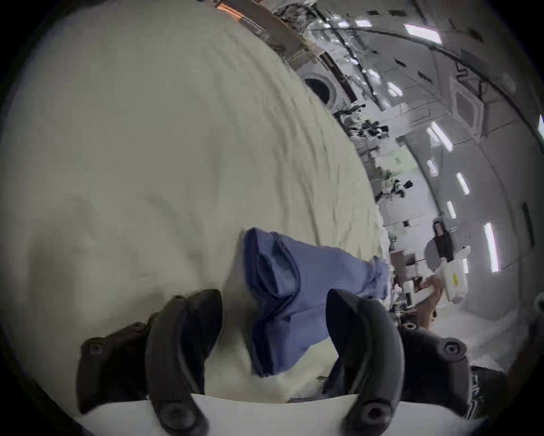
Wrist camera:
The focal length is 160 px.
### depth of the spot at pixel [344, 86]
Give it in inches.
It's roughly 40.5 in from the lens.

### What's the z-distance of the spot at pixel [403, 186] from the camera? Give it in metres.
Approximately 3.300 m.

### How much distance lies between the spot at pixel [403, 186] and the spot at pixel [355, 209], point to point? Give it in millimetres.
Best guess: 4340 mm.

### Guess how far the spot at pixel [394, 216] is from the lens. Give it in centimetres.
402.1 cm, roughly.

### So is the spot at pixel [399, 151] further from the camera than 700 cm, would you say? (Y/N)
N

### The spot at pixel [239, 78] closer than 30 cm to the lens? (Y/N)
Y

